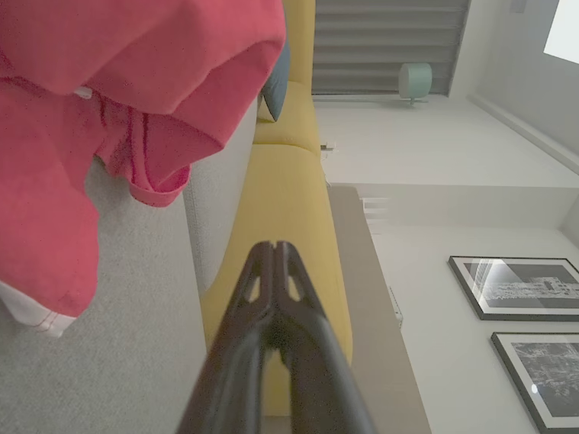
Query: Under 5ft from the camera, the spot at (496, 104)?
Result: No
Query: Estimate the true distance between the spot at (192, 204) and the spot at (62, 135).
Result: Approx. 1.6ft
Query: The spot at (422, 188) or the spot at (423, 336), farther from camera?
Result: The spot at (422, 188)
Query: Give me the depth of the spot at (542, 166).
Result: Approx. 7.8ft
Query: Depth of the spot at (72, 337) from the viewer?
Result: Approx. 0.7ft
